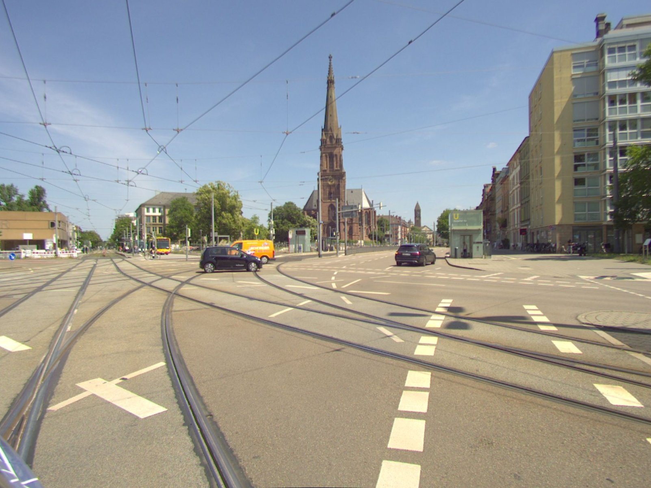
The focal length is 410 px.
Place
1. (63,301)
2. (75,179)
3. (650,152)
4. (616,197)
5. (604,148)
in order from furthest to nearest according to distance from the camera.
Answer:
(604,148)
(650,152)
(616,197)
(75,179)
(63,301)

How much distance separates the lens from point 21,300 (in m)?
11.5

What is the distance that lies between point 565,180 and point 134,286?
46.9 meters

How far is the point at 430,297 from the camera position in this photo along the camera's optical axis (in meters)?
10.7

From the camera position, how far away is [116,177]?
2458cm

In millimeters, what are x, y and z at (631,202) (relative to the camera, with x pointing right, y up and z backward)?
(24086, 3181, -32406)

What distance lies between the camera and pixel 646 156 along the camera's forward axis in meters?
37.1

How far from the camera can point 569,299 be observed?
939cm

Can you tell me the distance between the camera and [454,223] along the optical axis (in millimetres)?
37266

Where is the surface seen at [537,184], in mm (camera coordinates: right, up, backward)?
(28543, 7782, -55087)

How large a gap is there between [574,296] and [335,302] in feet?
19.4

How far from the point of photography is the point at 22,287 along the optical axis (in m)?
15.1

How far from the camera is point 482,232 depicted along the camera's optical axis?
120 feet

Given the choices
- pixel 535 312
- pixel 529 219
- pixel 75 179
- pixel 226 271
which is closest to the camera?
pixel 535 312

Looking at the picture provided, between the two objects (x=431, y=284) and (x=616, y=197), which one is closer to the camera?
(x=431, y=284)

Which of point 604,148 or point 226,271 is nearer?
point 226,271

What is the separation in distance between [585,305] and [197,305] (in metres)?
8.70

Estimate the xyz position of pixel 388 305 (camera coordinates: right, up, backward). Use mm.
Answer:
(1435, -1363, -9314)

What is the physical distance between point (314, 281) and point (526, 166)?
6020 cm

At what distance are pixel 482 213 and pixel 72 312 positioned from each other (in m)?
34.2

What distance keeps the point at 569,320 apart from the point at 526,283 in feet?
24.4

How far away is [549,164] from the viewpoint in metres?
48.7

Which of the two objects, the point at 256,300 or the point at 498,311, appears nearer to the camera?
the point at 498,311
